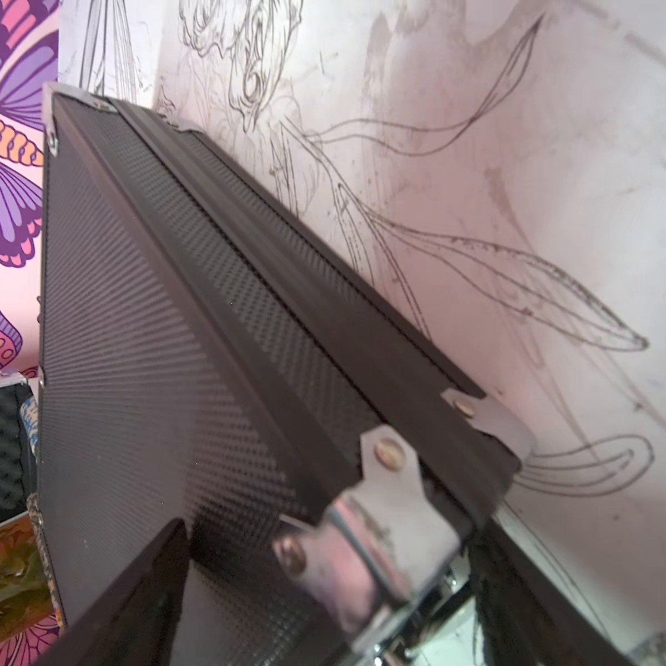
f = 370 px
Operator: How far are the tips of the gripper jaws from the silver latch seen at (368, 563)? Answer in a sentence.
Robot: The fingertips are 46 millimetres from the silver latch seen at (368, 563).
